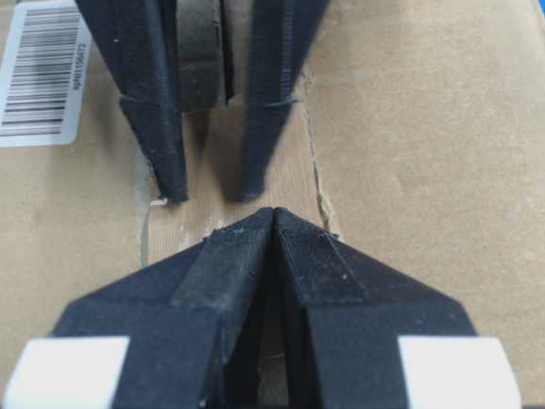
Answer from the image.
depth check: the surface at (27, 368) beyond the surface at (334, 42)?
A: No
B: Yes
=> A
Say how far the surface at (381, 243) is from the white barcode label at (38, 71).
A: 18.3 cm
B: 10.4 cm
C: 5.9 cm
=> B
Could you tell me how far apart the surface at (27, 368) and the surface at (159, 49) really are?
A: 6.9 cm
B: 14.2 cm
C: 29.2 cm
=> A
Say the depth of the white barcode label at (38, 71).
A: 11.6 cm
B: 23.2 cm
C: 16.4 cm
D: 32.7 cm
=> C
Need the farther of the surface at (159, 49) and the surface at (206, 163) from the camera.
A: the surface at (206, 163)
B: the surface at (159, 49)
=> A
camera to the surface at (423, 102) distance pls
A: 28.1 cm
B: 51.8 cm
C: 15.2 cm
=> C
Quick check: how far is the surface at (206, 163) from the surface at (423, 102)?
A: 1.3 cm
B: 0.6 cm
C: 5.7 cm
D: 2.8 cm
=> C
